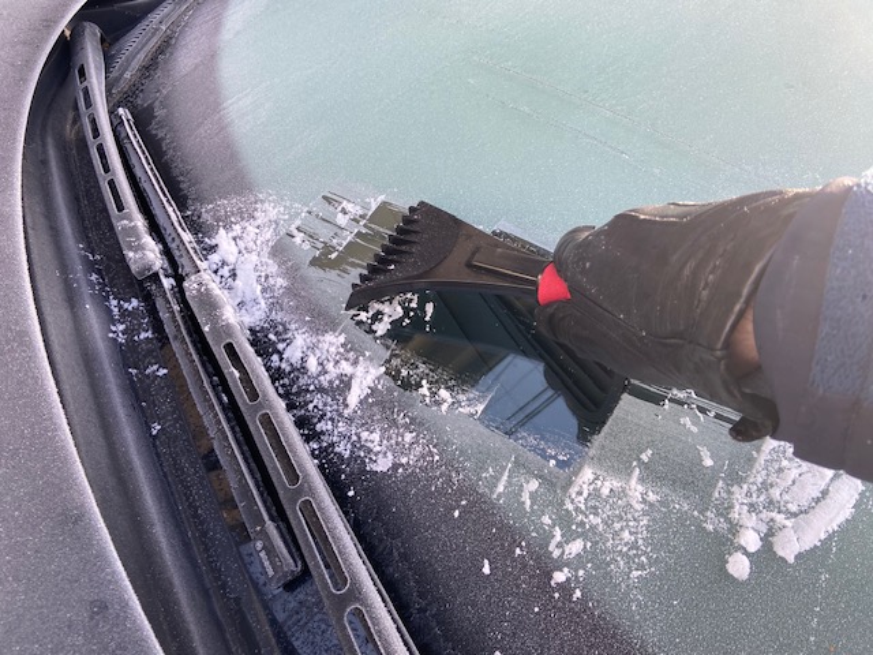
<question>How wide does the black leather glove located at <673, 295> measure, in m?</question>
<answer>0.131 m</answer>
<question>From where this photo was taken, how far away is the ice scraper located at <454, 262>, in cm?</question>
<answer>63.7 cm</answer>
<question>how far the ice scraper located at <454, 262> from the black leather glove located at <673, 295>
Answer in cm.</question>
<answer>20.5 cm</answer>
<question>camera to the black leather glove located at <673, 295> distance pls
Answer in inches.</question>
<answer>18.7 in</answer>
